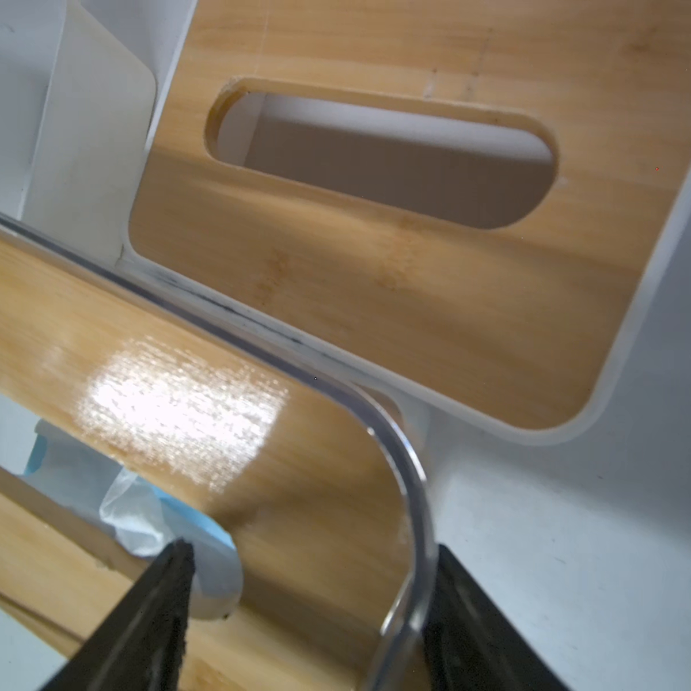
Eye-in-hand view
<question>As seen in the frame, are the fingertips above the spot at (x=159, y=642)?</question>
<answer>yes</answer>
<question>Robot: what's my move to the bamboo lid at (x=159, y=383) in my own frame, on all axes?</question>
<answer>left: 34 mm, then up: 37 mm, then forward: 19 mm</answer>
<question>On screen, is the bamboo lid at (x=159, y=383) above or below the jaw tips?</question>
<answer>above</answer>
